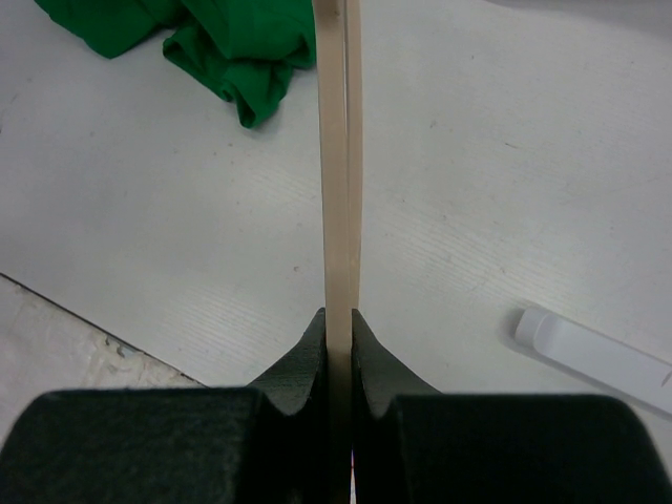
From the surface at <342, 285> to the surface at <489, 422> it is 78 mm.
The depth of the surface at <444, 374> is 305 mm.
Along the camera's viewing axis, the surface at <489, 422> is 32 mm out.
